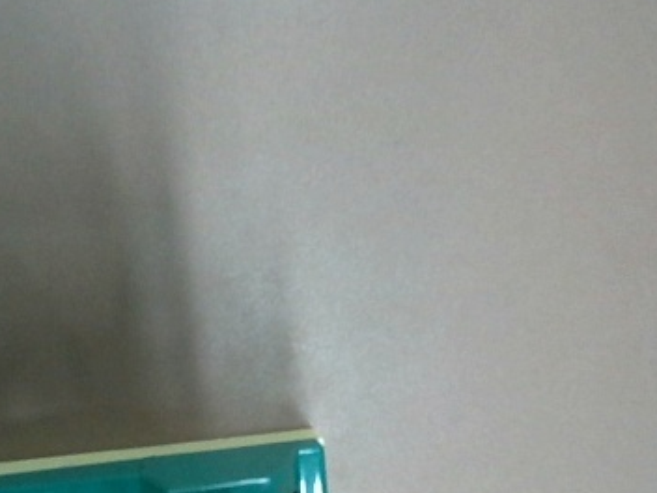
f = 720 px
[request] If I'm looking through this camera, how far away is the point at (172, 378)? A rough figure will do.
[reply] Roughly 22 cm from the viewpoint.
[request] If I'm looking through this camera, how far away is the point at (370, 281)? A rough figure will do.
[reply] Roughly 23 cm from the viewpoint.
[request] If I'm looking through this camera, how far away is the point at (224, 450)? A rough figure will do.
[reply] Roughly 20 cm from the viewpoint.
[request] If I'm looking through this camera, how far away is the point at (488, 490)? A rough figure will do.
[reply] Roughly 24 cm from the viewpoint.
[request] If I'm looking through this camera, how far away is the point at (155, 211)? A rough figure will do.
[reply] Roughly 22 cm from the viewpoint.
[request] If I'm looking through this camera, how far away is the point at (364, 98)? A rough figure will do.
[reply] Roughly 24 cm from the viewpoint.
